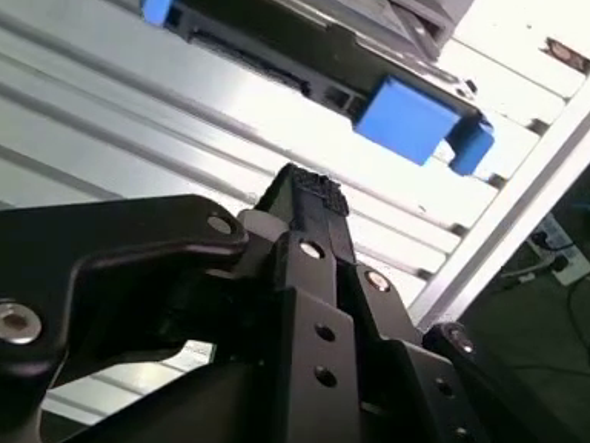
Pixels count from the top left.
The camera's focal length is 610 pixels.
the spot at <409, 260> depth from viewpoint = 0.412m
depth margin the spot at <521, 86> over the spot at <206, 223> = 0.238m
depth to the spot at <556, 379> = 1.568m
